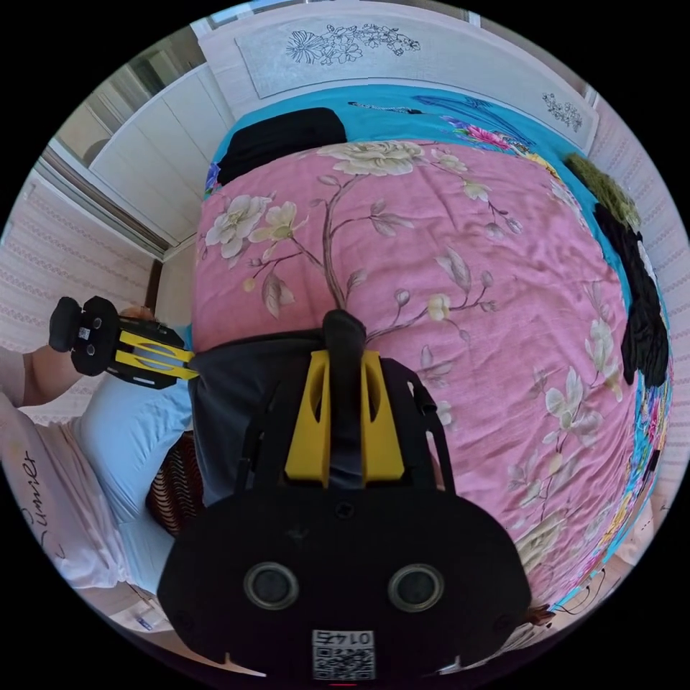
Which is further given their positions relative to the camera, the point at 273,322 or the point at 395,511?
the point at 273,322

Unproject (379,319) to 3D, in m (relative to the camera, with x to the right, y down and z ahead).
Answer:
(0.032, -0.031, 0.190)

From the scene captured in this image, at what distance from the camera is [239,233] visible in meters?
0.232

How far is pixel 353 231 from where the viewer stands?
0.207 m

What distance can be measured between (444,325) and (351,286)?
101 millimetres

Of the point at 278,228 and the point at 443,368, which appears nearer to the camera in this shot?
the point at 443,368

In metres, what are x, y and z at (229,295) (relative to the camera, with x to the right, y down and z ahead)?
(-0.145, -0.071, 0.223)

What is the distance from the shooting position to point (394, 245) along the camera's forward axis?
200 millimetres

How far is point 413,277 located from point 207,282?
0.886 ft

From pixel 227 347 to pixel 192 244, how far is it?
4.336 feet

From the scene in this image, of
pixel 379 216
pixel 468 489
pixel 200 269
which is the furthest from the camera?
pixel 200 269

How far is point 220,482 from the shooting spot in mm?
185

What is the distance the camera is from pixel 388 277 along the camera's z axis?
0.639ft

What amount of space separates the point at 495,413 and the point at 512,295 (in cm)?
13.6

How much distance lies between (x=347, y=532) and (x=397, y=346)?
16.2 centimetres

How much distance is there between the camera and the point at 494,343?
0.178 m

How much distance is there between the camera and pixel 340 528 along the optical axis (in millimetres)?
40

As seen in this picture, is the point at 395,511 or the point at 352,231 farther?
the point at 352,231

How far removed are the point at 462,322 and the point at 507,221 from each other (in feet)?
0.617

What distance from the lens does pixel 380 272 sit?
196 millimetres

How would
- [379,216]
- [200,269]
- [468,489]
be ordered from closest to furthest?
[468,489], [379,216], [200,269]

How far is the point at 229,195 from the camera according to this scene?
256 millimetres

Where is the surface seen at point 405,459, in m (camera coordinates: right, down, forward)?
(0.020, 0.037, 0.062)
